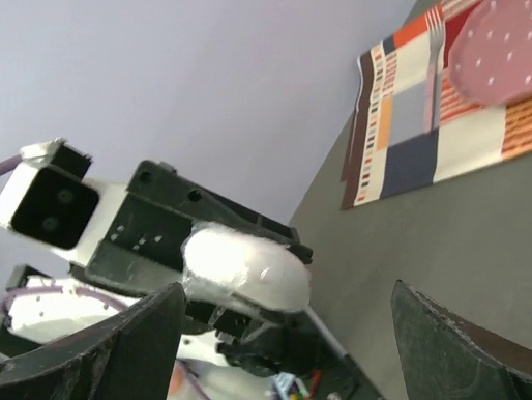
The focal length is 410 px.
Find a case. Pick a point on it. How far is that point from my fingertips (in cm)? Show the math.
Where the fingertips would meet: at (288, 291), depth ~ 14.9 cm
Case: at (245, 266), depth ~ 15.8 cm
Forward = object depth - fingertip depth = 15.8 - 14.9 = 0.9 cm
Right of the fingertips ~ -1.7 cm
Down from the fingertips ~ -0.8 cm
Straight-line distance = sqrt(forward**2 + right**2 + down**2) = sqrt(0.9**2 + (-1.7)**2 + (-0.8)**2) = 2.1 cm
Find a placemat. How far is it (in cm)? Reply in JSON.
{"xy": [434, 139], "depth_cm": 55.7}
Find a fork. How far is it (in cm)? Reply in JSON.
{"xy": [433, 57], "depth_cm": 61.7}
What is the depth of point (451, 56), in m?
0.557
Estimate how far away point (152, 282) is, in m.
0.213
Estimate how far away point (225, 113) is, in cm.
71.1
